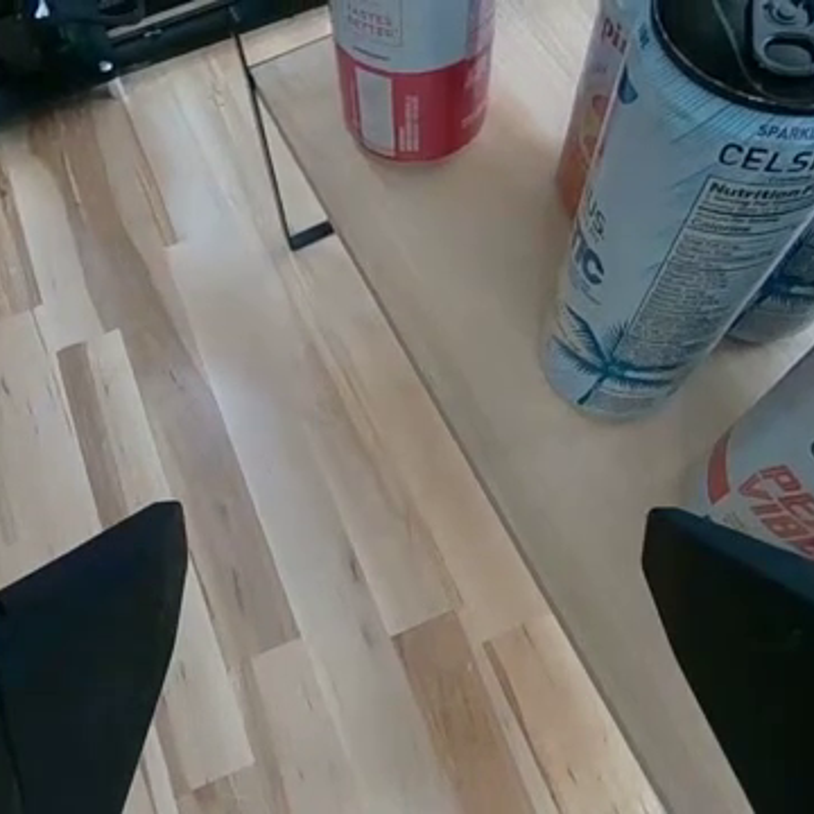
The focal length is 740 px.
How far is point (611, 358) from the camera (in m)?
0.238
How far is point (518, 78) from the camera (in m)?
0.351
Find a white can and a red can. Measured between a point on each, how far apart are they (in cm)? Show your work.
White can: pixel (740, 136), depth ≈ 14.6 cm
Red can: pixel (412, 44), depth ≈ 26.8 cm
Gap in the image plane ≈ 9.8 cm
Depth gap = 26.8 − 14.6 = 12.2 cm
Total distance = √(gap in the image plane² + depth gap²) = √(9.8² + 12.2²) = 15.6 cm
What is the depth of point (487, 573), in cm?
40.6
